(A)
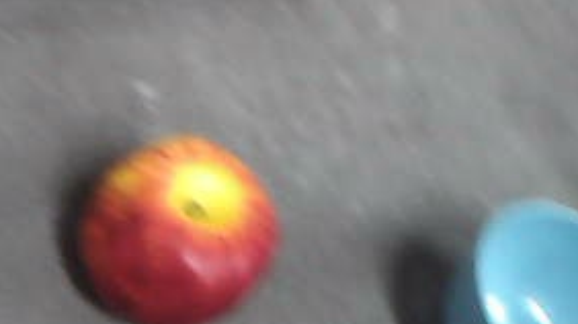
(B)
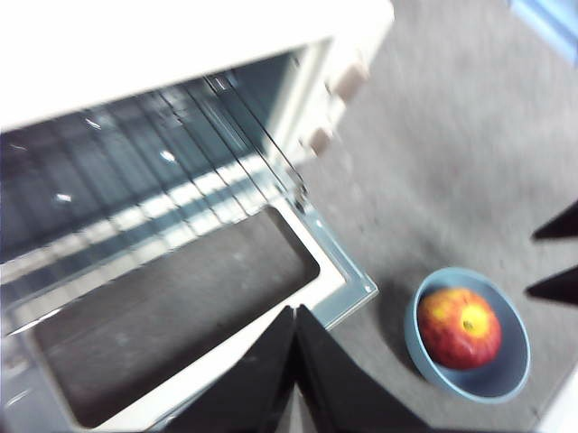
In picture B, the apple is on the right.
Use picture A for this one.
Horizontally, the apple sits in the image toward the left.
